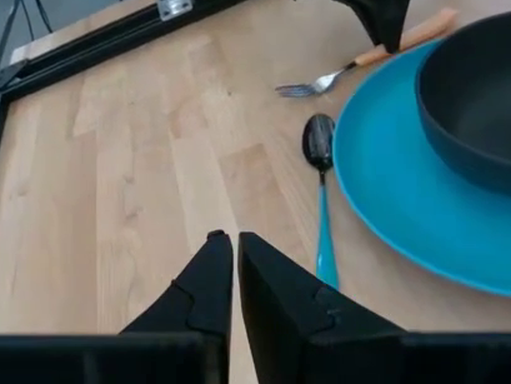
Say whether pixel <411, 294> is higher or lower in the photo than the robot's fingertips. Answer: Lower.
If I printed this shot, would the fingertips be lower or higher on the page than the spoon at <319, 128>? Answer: Lower.
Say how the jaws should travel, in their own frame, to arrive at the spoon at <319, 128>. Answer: 9.9cm right, 2.5cm down and 27.1cm forward.
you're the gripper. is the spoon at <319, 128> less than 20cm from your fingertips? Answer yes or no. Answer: No.
